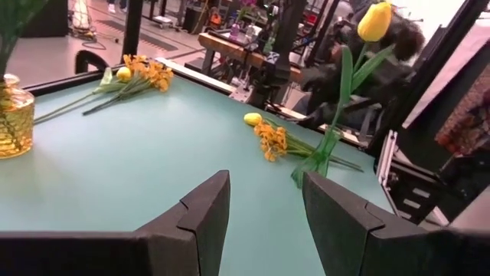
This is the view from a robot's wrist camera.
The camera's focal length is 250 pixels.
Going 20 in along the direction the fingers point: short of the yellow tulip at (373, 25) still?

no

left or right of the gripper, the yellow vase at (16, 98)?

The yellow vase at (16, 98)? left.

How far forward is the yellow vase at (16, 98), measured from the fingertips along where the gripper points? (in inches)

Roughly 8.5 in.

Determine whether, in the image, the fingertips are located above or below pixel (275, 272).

The fingertips appear above pixel (275, 272) in the image.

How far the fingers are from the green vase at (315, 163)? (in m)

Around 0.400 m, I'd say.

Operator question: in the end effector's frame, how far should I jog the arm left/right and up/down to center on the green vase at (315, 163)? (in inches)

Move the gripper 4.9 in right and 6.1 in down.

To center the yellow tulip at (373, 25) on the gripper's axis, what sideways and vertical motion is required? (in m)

It's 0.193 m right and 0.094 m up.

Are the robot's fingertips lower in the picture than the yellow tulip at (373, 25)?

Yes.

